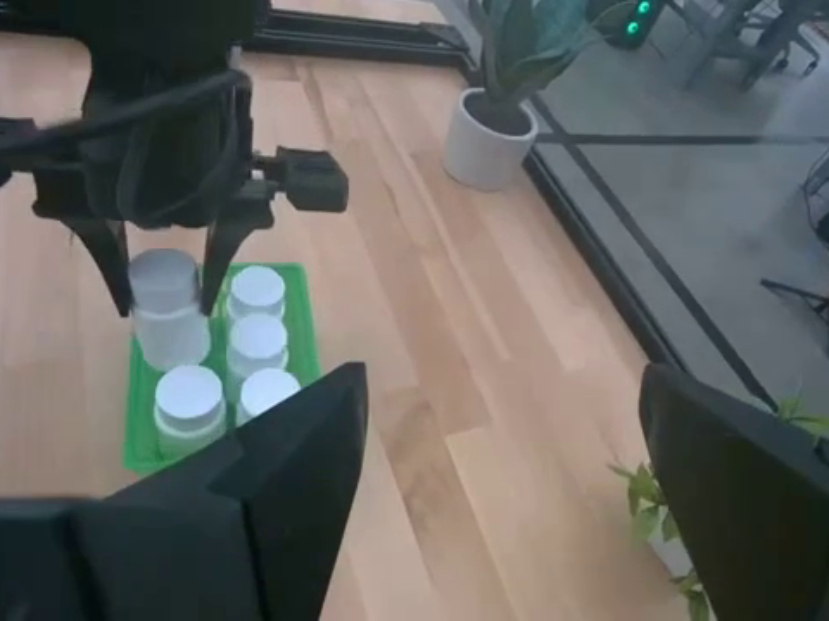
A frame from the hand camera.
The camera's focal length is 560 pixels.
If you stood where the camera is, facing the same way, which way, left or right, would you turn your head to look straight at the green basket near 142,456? left
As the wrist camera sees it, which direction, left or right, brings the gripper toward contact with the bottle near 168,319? left
